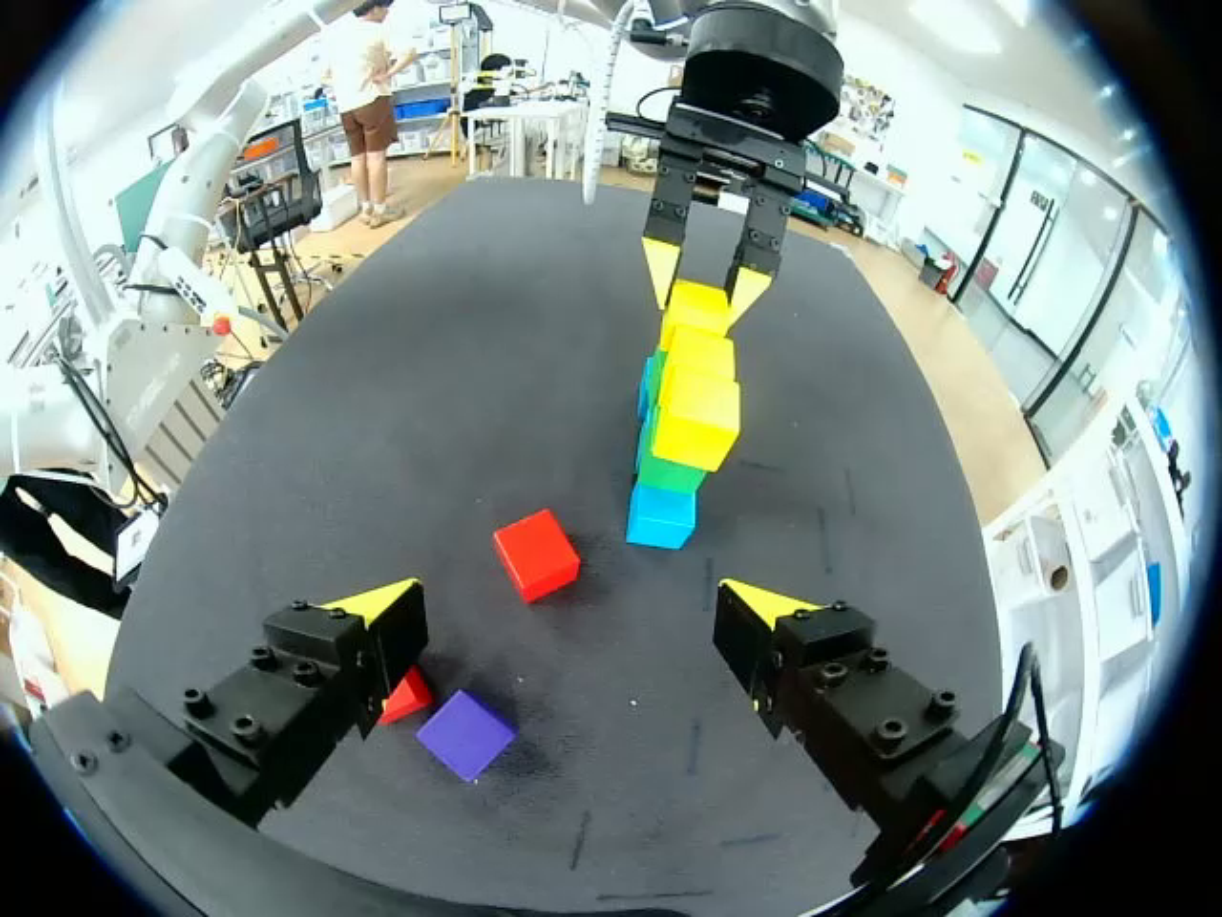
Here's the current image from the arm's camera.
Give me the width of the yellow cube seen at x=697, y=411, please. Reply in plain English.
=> The span of the yellow cube seen at x=697, y=411 from edge to edge is 32 mm.
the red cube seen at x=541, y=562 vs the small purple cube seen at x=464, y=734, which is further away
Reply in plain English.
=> Ranking the red cube seen at x=541, y=562 and the small purple cube seen at x=464, y=734 by depth, the farther comes out as the red cube.
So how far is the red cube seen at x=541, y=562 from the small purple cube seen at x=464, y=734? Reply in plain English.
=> Taking depth into account, the red cube seen at x=541, y=562 and the small purple cube seen at x=464, y=734 are 84 mm apart.
